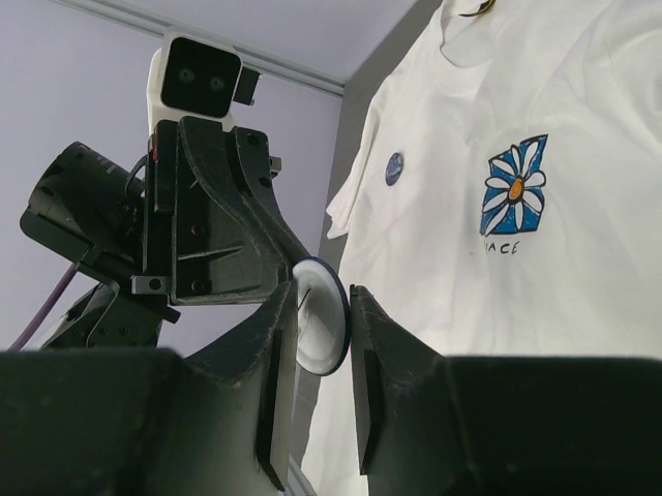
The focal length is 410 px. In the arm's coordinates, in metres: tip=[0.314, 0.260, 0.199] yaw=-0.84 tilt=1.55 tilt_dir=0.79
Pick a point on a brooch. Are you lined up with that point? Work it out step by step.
Brooch: at (321, 333)
Going straight down, the gripper lands at: (644, 360)
Error right in the image ≈ -0.001 m
Error up in the image ≈ -0.014 m (as if seen from straight overhead; perspective puts the point's pixel above the landing spot)
Image right, in the arm's axes = (cos(yaw), sin(yaw)) = (cos(-0.84), sin(-0.84)) = (0.667, -0.745)
Image up, in the arm's axes = (-sin(yaw), cos(yaw)) = (0.745, 0.667)
Move = error right * image right + error up * image up = -0.001 * (0.667, -0.745) + (-0.014) * (0.745, 0.667) = (-0.011, -0.009) m
New position = tip + move = (0.314, 0.260) + (-0.011, -0.009) = (0.303, 0.251) m
Length of the move = sqrt((-0.011)^2 + (-0.009)^2) = 0.014 m
Lined up (within 0.02 m)? 0.014 < 0.02, so yes
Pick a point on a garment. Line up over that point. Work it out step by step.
Garment: at (465, 288)
Going straight down, the gripper lands at: (644, 360)
Error right in the image ≈ -0.114 m
Error up in the image ≈ 0.104 m
Image right, in the arm's axes = (cos(yaw), sin(yaw)) = (cos(-0.84), sin(-0.84)) = (0.667, -0.745)
Image up, in the arm's axes = (-sin(yaw), cos(yaw)) = (0.745, 0.667)
Move = error right * image right + error up * image up = -0.114 * (0.667, -0.745) + 0.104 * (0.745, 0.667) = (0.001, 0.154) m
New position = tip + move = (0.314, 0.260) + (0.001, 0.154) = (0.315, 0.414) m
Length of the move = sqrt(0.001^2 + 0.154^2) = 0.154 m
Lined up already (within 0.02 m)? 0.154 >= 0.02, so no
